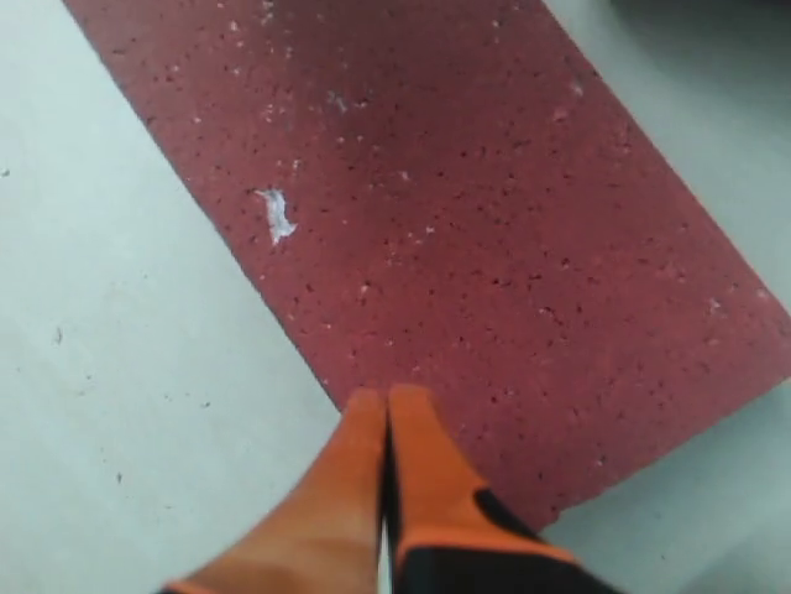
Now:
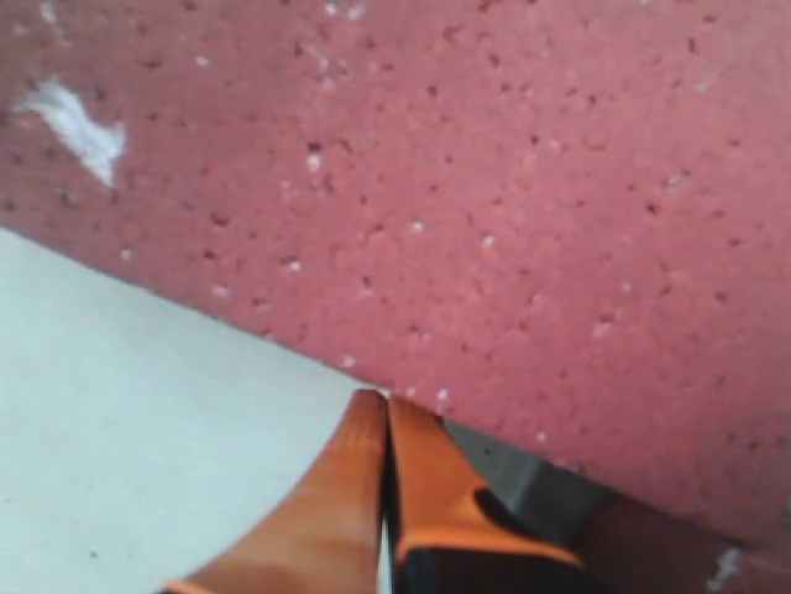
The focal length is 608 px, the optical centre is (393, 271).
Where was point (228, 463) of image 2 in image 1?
hidden
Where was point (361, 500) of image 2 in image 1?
on the gripper
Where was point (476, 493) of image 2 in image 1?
on the gripper
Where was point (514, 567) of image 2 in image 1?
on the gripper
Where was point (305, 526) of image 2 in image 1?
on the gripper
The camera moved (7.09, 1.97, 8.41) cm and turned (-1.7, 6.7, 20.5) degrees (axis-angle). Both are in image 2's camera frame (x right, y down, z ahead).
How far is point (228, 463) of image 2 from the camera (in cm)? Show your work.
Same point in image 1: hidden, so can't triangulate
Depth ~ 15.1 cm
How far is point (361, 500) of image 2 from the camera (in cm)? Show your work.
Same point in image 1: it moves with the camera, so can't triangulate
Depth ~ 7.8 cm
